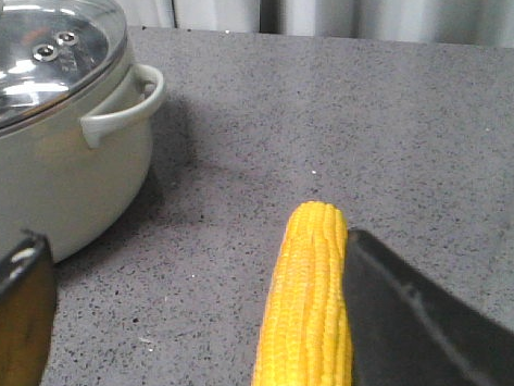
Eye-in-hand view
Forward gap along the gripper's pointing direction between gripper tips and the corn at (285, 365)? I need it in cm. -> About 10.9 cm.
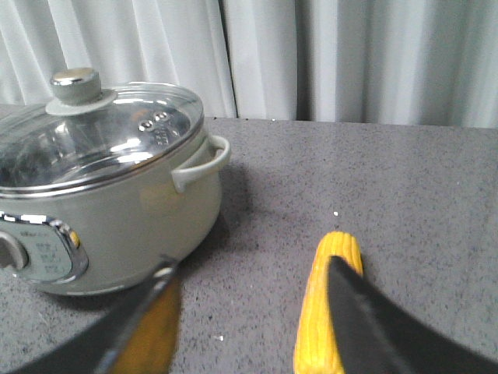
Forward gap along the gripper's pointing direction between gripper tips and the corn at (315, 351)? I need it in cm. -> About 10.9 cm.
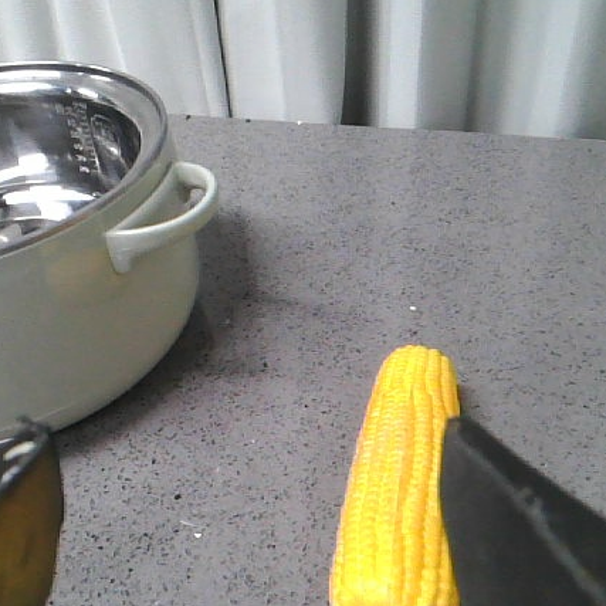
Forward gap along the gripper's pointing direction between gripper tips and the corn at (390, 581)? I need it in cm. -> About 10.5 cm.
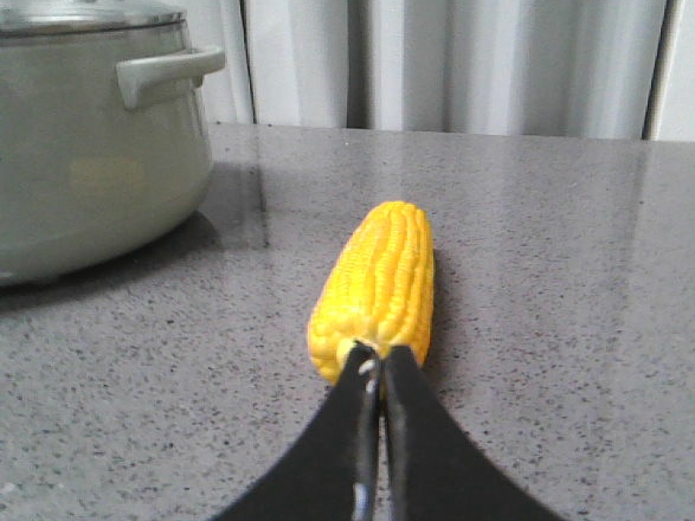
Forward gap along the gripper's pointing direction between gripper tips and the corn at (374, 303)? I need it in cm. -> About 10.7 cm.
